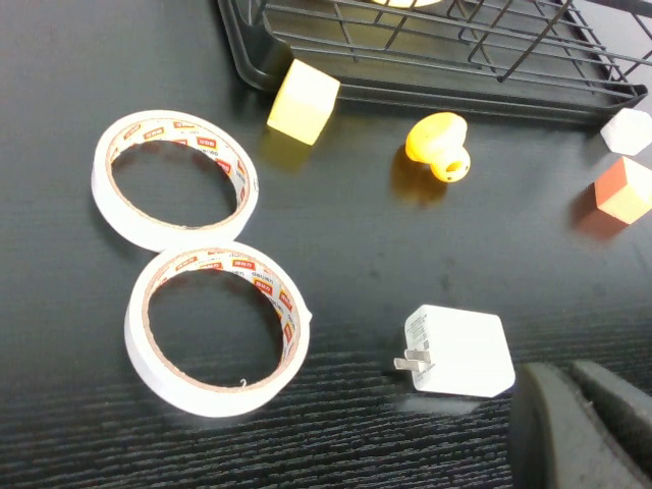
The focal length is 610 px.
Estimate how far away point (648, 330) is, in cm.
49.4
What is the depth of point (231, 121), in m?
0.441
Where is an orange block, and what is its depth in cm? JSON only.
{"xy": [623, 188], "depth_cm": 54.7}
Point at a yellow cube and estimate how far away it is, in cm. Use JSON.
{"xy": [304, 102], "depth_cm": 43.6}
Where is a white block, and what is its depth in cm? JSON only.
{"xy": [626, 132], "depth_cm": 62.3}
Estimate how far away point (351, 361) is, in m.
0.368
